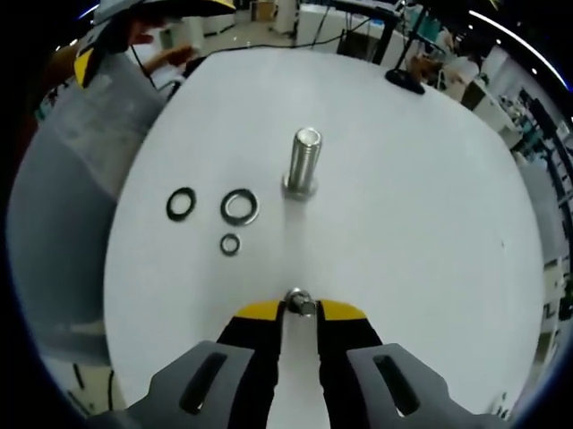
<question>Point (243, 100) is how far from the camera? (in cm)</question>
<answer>Somewhere near 22cm.</answer>
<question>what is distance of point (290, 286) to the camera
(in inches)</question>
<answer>Approximately 6in.</answer>
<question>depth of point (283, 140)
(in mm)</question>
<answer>Maybe 198mm.</answer>
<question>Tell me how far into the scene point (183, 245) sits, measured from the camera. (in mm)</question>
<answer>About 149mm from the camera.</answer>
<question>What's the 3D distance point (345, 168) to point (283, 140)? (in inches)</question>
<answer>Somewhere around 3in.</answer>
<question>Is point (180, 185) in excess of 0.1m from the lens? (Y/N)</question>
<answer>Y.</answer>
